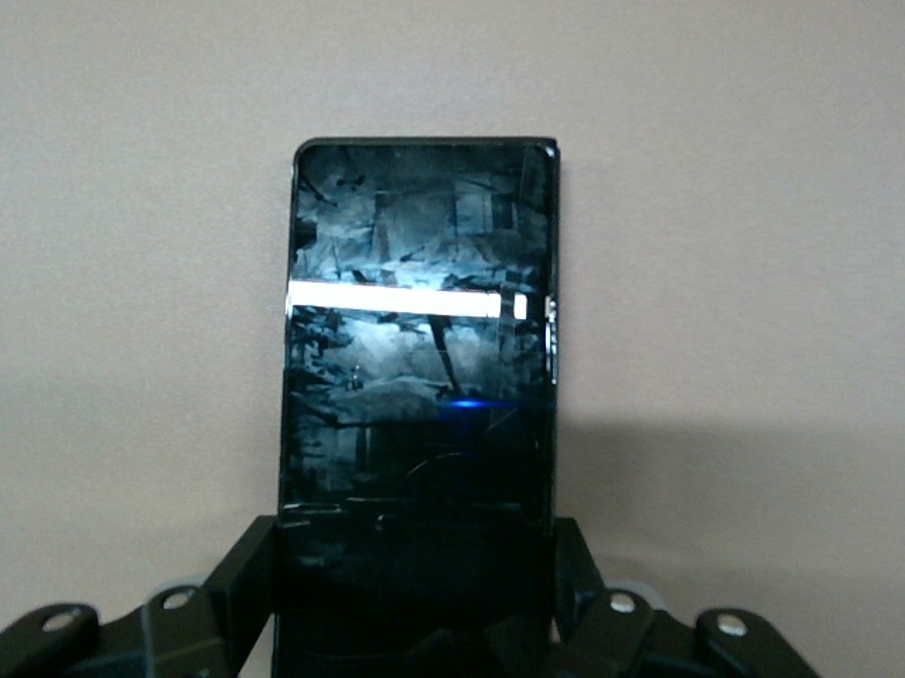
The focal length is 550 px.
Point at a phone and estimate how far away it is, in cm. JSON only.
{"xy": [416, 516], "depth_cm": 13.8}
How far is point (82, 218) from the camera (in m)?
0.164
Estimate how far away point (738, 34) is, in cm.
15.4
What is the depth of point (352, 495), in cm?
14.0
